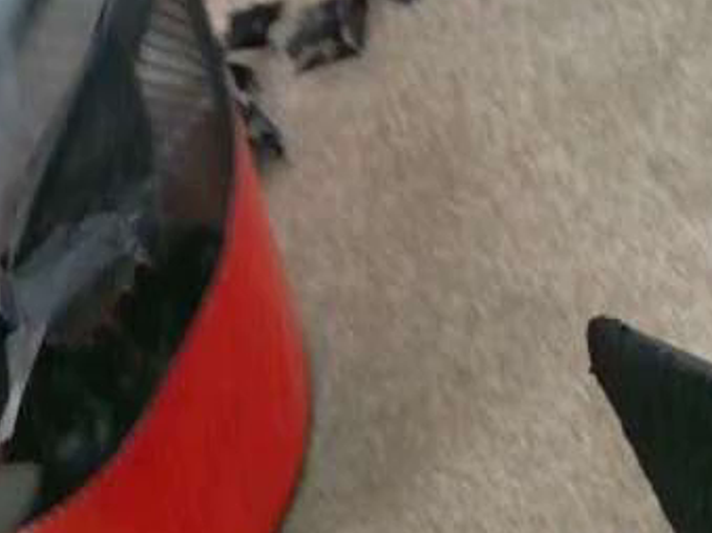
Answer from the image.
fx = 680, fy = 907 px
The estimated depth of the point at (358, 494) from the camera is 33.2 centimetres.
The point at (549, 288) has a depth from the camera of 36.2 centimetres.
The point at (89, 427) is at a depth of 19.5 centimetres.
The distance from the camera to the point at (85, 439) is 19.6 centimetres.
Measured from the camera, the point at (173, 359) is 20.8 centimetres away.
